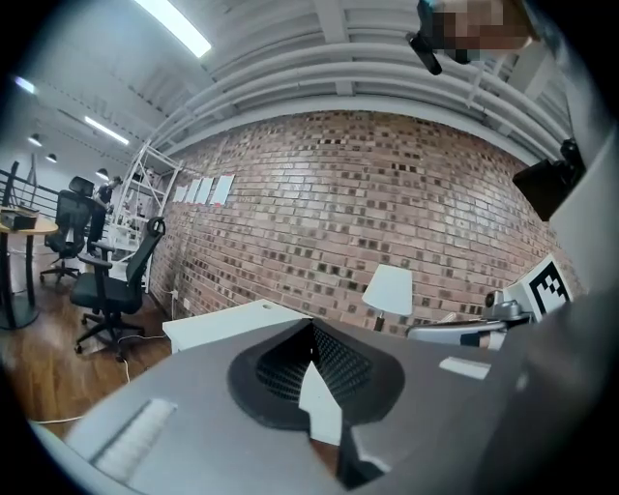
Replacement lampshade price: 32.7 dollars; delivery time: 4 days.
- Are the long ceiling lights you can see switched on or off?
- switched on
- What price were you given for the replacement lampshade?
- The replacement lampshade costs 32.7 dollars.
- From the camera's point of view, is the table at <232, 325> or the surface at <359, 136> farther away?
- The surface at <359, 136>
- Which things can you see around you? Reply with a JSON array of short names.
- ["brick wall", "office chairs", "round wooden-topped table", "white table", "white lampshade", "black and white square marker", "sheets of paper", "ceiling lights", "ceiling pipes", "wooden floor"]
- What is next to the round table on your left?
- black office chairs
